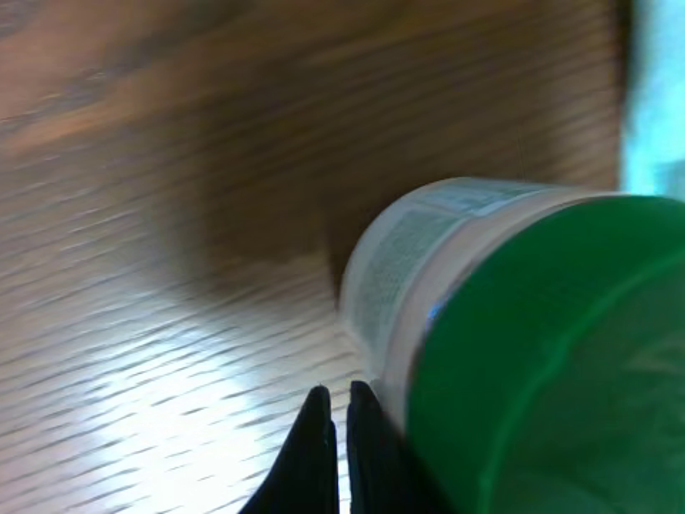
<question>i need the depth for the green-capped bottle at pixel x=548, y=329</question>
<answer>62 millimeters.</answer>
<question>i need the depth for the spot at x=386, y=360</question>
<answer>87 millimeters.</answer>
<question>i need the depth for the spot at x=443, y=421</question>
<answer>69 millimeters.</answer>
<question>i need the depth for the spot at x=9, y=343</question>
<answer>119 millimeters.</answer>
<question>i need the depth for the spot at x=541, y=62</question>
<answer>131 millimeters.</answer>
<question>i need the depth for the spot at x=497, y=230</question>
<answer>80 millimeters.</answer>
